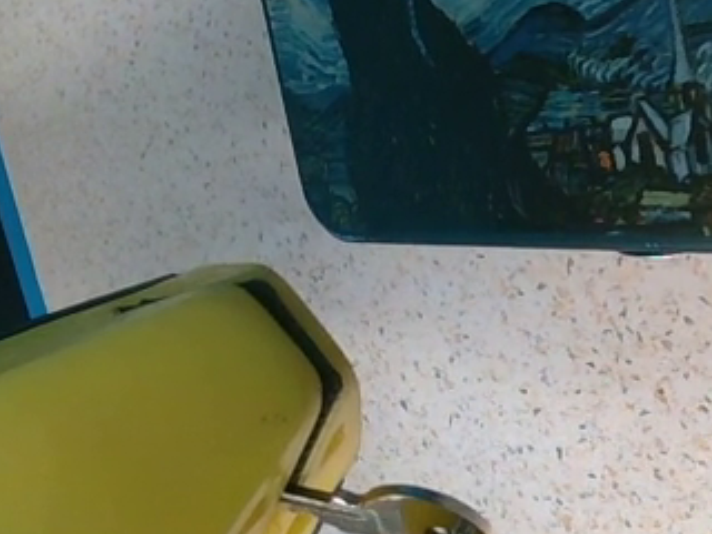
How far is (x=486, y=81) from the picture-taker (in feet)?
0.48

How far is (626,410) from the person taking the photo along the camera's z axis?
0.778 feet

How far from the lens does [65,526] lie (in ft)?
0.25

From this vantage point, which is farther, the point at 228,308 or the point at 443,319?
the point at 443,319

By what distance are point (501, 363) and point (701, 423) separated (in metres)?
0.07

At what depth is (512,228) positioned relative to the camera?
0.15 metres

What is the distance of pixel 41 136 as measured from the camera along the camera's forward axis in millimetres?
535

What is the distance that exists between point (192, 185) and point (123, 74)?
70 mm

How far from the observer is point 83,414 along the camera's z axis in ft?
0.25

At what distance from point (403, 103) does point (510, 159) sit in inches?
1.08

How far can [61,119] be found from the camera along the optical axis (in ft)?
1.66

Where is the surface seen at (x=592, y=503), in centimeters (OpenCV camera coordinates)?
(7.2, 7.2, 25.7)

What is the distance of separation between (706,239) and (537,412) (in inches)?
6.02

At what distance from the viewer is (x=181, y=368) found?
0.08m

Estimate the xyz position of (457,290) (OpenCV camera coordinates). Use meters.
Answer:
(0.033, 0.008, 0.280)

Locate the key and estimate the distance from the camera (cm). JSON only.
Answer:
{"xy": [406, 512], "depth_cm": 9.9}

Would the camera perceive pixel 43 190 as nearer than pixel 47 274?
Yes
